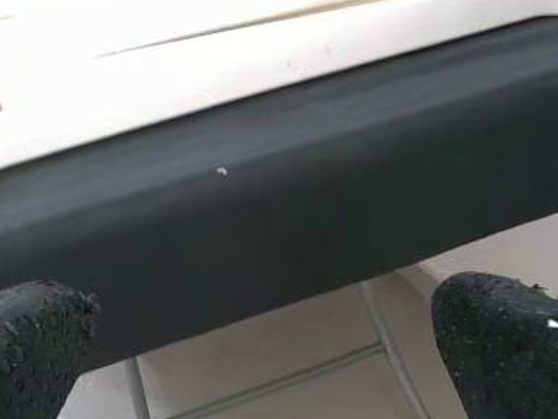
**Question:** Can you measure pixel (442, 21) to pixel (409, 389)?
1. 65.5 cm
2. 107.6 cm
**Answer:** 1

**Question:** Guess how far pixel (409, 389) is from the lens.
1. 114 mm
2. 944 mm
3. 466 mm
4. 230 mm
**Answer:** 2

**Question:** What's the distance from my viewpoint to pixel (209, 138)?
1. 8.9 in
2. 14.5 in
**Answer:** 2

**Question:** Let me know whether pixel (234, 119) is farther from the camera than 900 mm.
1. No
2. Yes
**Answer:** 1

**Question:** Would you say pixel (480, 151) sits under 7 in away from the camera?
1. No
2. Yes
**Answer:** 1

